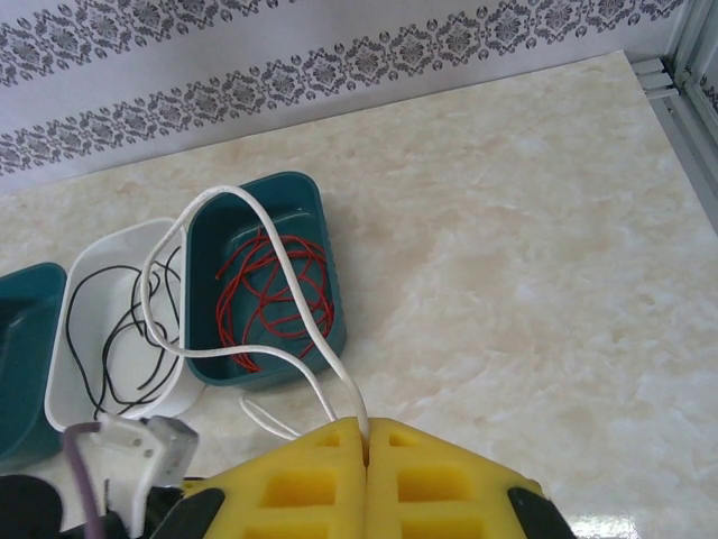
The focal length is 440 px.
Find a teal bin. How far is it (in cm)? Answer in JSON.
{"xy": [30, 292], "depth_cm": 59.4}
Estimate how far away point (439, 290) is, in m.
0.47
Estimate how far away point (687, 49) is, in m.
0.54
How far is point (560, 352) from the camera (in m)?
0.41
